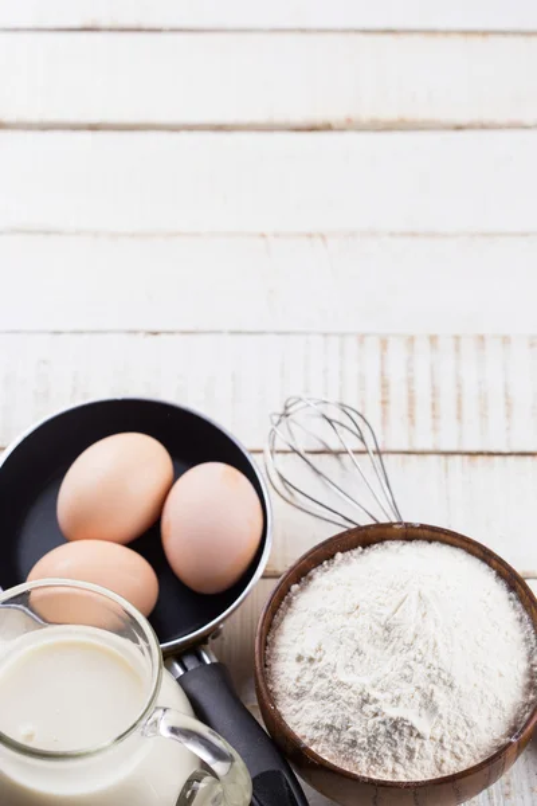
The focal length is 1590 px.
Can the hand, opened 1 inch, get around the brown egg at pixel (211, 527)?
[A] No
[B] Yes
[A] No
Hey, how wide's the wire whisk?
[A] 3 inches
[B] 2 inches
[B] 2 inches
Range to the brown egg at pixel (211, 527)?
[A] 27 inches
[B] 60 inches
[A] 27 inches
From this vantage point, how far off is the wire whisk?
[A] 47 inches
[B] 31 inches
[B] 31 inches
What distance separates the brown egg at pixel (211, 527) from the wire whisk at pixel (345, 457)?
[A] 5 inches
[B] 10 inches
[A] 5 inches
